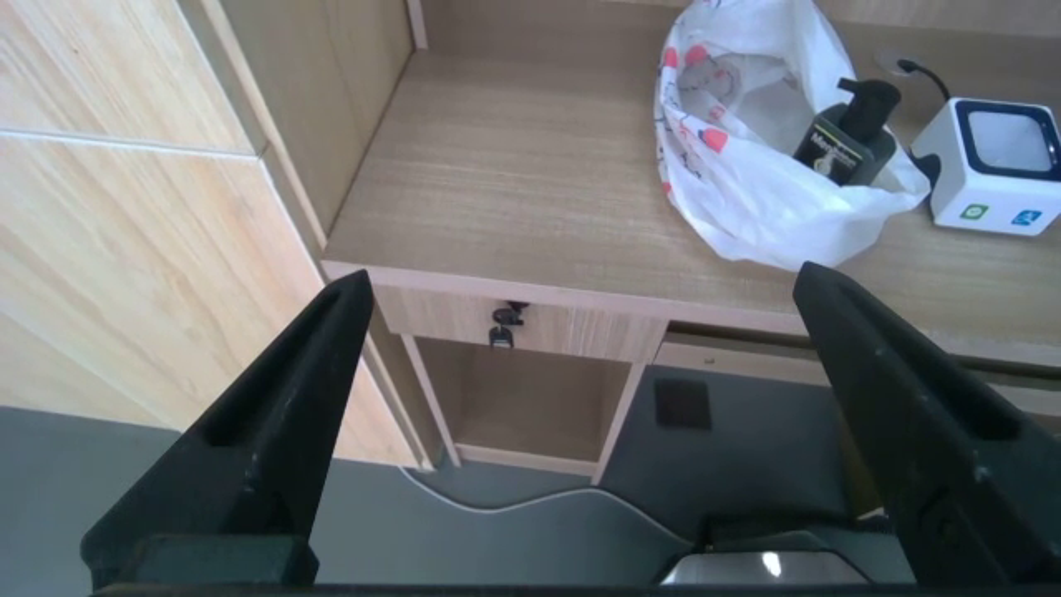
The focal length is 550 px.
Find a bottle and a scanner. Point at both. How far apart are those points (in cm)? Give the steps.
Bottle: at (846, 135), depth ≈ 43.6 cm
Scanner: at (1003, 158), depth ≈ 48.3 cm
Offset across the image ≈ 16.5 cm
Depth offset = 48.3 − 43.6 = 4.7 cm
Distance = √(offset across the image² + depth offset²) = √(16.5² + 4.7²) = 17.2 cm
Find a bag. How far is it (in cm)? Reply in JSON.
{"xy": [748, 150], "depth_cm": 44.4}
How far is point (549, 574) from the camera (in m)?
0.99
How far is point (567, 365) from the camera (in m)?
1.07
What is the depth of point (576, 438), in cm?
99.1
